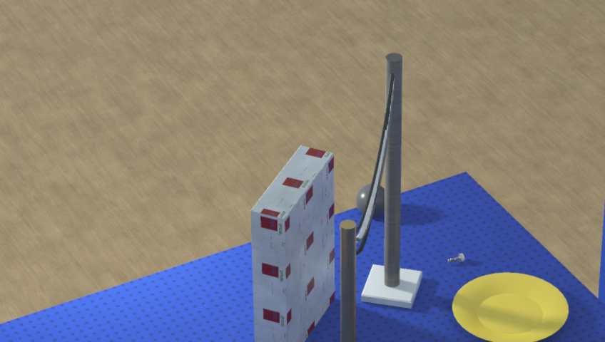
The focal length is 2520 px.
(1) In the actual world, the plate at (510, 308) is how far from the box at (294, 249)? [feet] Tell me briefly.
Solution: Best guess: 1.4 feet.
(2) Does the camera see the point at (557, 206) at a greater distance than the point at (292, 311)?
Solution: yes
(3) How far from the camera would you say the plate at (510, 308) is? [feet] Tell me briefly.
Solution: Looks like 13.3 feet.
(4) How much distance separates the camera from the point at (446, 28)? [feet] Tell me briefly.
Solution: The depth is 21.3 feet.
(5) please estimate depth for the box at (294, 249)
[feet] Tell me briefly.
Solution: Around 12.6 feet.
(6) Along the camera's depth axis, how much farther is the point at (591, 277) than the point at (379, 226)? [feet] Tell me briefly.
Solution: Close to 4.5 feet.
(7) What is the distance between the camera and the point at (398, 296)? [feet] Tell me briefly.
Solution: It's roughly 13.3 feet from the lens.
